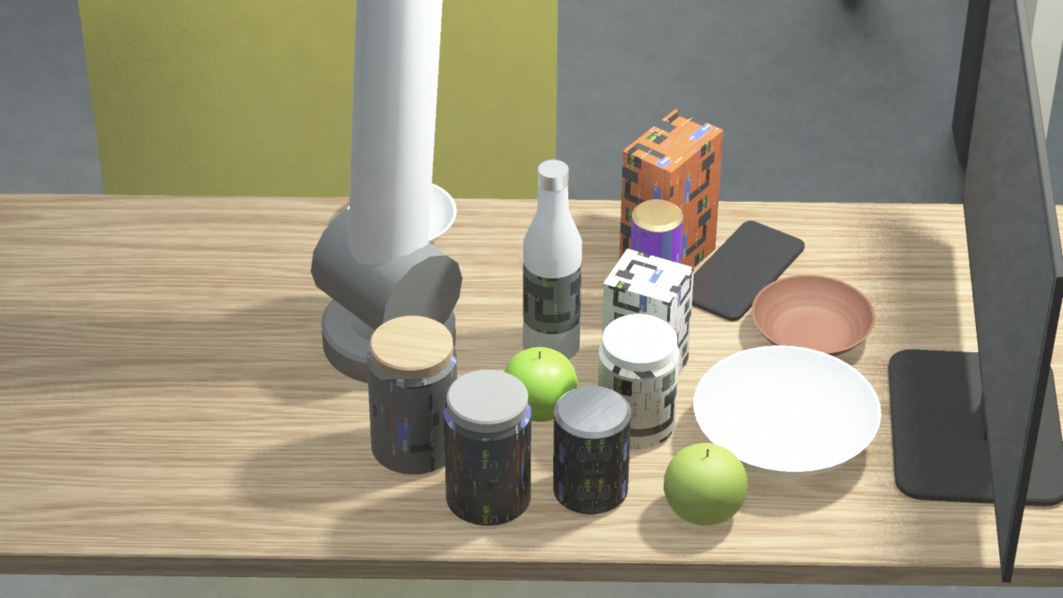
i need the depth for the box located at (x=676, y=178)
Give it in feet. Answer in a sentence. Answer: Seen from the camera, the box located at (x=676, y=178) lies at a depth of 9 ft.
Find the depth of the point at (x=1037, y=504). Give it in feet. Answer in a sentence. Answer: As far as I can tell, the point at (x=1037, y=504) is 8 ft from the camera.
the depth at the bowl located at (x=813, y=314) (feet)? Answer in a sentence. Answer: Looking through the camera, the bowl located at (x=813, y=314) is about 9 ft away.
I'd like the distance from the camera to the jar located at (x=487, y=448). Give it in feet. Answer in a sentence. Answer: Looking through the camera, the jar located at (x=487, y=448) is about 8 ft away.
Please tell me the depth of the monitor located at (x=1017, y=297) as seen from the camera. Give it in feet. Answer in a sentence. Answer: Seen from the camera, the monitor located at (x=1017, y=297) lies at a depth of 7 ft.
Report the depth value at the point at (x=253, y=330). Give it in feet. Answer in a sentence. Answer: The camera sees the point at (x=253, y=330) at a depth of 9 ft.
